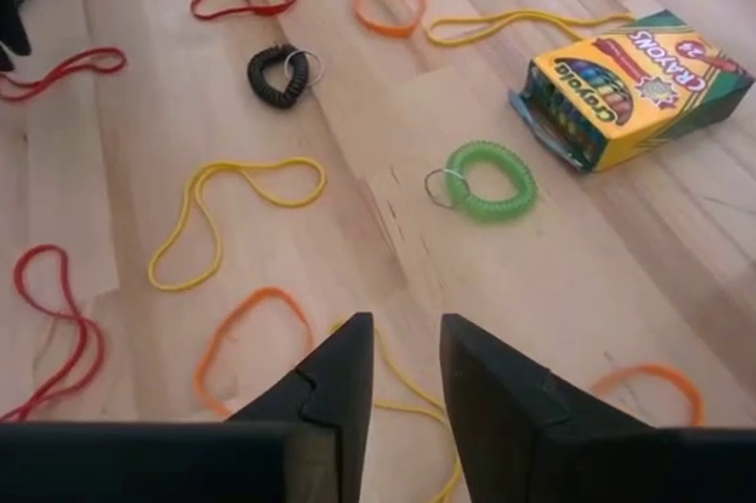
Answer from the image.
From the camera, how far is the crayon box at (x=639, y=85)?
The depth is 25.3 cm.
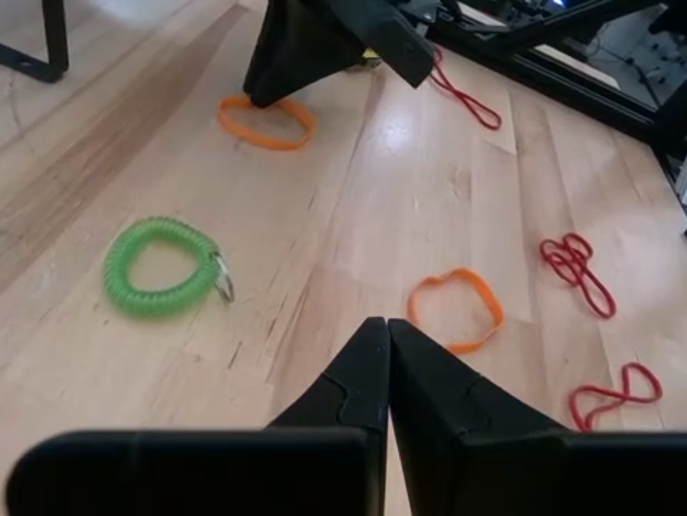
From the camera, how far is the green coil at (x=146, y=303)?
The depth is 19.2 cm.
